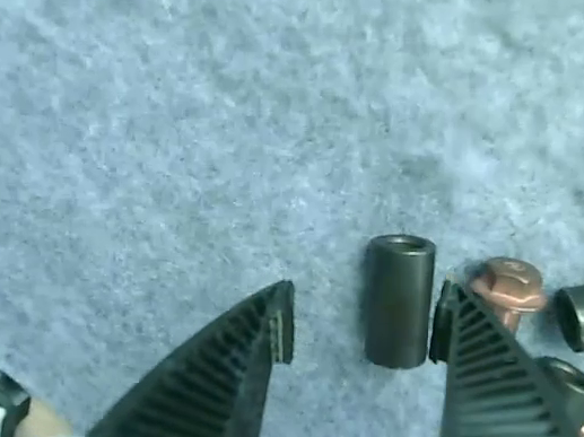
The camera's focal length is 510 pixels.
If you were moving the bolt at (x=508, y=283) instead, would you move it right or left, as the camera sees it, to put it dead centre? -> left
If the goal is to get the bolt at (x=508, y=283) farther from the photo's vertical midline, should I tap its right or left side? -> left
